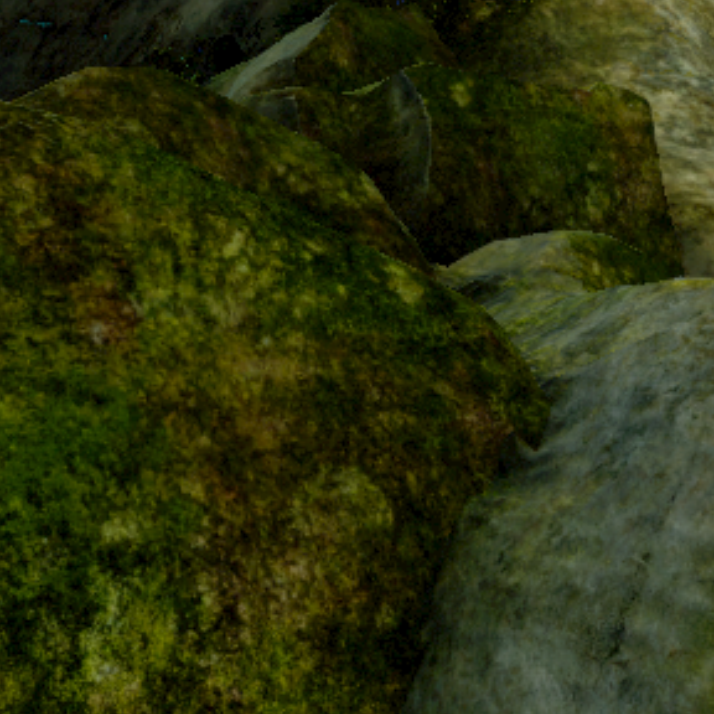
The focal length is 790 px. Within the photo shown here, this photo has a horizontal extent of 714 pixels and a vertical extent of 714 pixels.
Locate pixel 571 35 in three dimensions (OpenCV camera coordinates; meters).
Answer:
(3.10, -4.68, 11.00)

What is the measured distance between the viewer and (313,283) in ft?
11.8

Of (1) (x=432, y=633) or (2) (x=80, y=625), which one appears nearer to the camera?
(2) (x=80, y=625)

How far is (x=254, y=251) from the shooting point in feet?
11.5

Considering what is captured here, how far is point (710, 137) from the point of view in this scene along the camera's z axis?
996 cm

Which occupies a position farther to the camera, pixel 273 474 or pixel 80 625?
pixel 273 474

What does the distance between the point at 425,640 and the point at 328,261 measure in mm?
1665

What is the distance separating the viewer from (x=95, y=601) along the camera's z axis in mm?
2714

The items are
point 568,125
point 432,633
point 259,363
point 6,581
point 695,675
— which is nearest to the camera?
point 695,675

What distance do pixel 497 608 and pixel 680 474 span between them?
81 centimetres

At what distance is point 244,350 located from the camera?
10.9ft

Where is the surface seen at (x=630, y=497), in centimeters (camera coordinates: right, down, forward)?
(99, 49, 294)

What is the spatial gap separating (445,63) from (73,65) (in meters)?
6.90

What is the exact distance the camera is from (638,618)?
260 cm

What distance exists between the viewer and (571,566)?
2.88 meters

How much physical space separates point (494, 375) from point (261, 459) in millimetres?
1174

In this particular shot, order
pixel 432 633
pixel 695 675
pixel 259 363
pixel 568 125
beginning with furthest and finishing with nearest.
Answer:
pixel 568 125 → pixel 259 363 → pixel 432 633 → pixel 695 675

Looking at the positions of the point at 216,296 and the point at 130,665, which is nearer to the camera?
the point at 130,665

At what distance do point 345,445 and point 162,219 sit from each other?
48.7 inches

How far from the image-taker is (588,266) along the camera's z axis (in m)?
5.30

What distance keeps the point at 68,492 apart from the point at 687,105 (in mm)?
9990

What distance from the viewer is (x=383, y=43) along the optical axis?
31.3 ft

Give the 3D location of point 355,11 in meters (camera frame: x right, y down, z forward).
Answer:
(-0.02, -4.28, 9.32)
